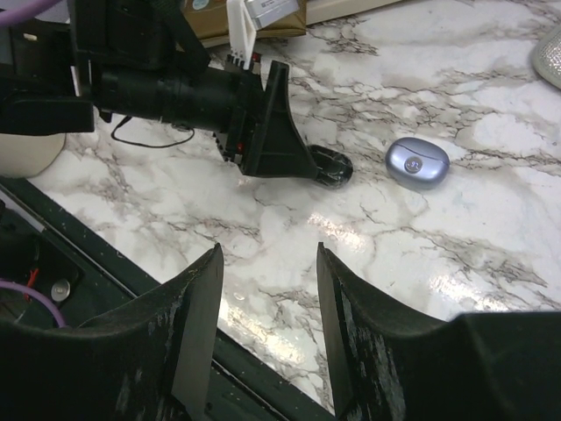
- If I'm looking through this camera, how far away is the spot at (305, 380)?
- 34 centimetres
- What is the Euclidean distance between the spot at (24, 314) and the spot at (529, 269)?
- 61 centimetres
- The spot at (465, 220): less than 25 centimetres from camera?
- no
